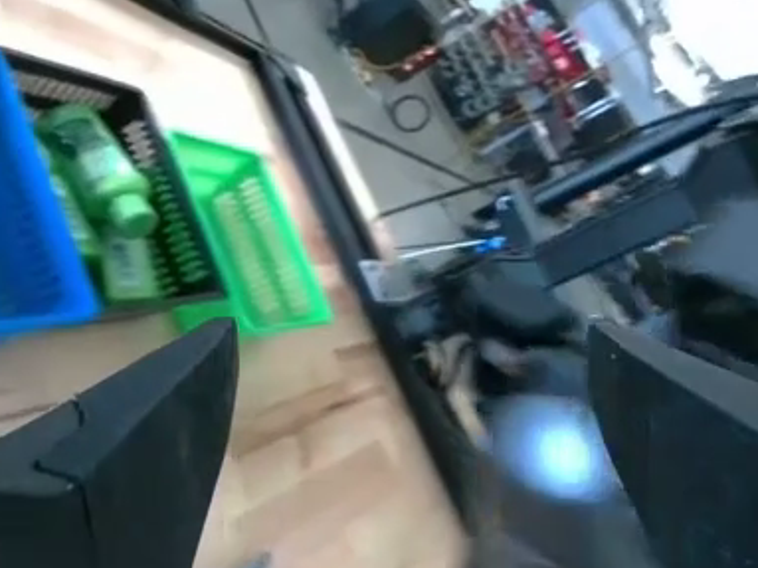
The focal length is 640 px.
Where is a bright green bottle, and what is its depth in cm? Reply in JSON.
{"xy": [109, 187], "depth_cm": 35.9}
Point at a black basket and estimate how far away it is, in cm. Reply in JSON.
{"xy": [54, 84], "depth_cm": 38.0}
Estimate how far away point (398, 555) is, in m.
0.505
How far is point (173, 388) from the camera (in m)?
0.077
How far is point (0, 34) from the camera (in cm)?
44.5
